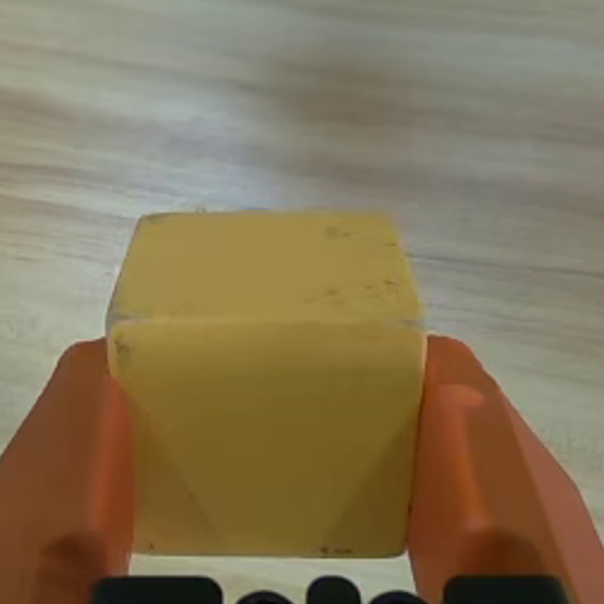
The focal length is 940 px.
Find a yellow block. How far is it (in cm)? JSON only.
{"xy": [261, 330], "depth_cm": 12.2}
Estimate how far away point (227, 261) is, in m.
0.135
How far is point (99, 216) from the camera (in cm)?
28.9
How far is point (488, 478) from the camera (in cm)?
10.6
